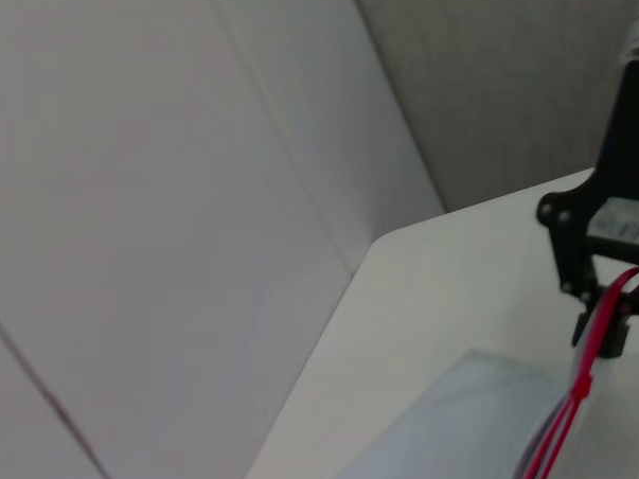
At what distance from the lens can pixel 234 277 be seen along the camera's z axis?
0.522 metres

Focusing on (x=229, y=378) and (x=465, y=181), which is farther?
(x=465, y=181)

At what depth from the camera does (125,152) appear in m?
0.451

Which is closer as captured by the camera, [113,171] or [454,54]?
[113,171]

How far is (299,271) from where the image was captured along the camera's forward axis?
0.596 metres

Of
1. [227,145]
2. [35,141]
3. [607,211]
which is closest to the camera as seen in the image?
[607,211]

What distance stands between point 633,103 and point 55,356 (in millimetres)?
328

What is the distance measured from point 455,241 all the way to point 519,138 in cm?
23.5

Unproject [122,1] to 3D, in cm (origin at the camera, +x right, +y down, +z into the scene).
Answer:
(-14.3, -17.3, 47.3)

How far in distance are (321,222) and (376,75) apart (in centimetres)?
25.5

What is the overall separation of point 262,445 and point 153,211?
20.4 cm

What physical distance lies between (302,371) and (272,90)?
0.863 feet

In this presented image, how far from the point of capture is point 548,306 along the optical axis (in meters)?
0.463

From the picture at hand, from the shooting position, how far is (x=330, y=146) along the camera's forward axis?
68.2 centimetres

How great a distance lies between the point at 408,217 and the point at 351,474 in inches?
17.21

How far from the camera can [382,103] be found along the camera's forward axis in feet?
2.632

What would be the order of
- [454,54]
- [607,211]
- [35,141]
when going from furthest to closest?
[454,54] > [35,141] > [607,211]

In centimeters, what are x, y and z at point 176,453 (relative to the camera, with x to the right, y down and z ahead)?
(-9.8, 14.6, 44.2)

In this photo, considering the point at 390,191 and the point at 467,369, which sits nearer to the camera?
the point at 467,369

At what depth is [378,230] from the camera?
0.740 m

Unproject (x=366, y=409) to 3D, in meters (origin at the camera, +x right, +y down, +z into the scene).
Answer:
(0.034, 0.125, 0.475)

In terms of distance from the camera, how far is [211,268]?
50.1 cm

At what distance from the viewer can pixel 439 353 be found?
19.08 inches
